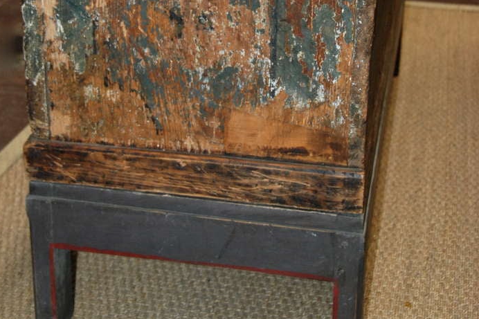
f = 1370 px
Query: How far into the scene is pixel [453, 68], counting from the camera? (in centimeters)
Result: 353.6cm
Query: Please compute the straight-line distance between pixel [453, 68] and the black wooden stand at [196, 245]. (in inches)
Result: 58.8in
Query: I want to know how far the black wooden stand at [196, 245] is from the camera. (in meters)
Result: 2.216m
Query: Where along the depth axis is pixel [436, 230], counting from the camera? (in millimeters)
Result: 2653mm
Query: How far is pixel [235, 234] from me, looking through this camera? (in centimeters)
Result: 219.4cm
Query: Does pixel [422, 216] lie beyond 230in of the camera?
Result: no
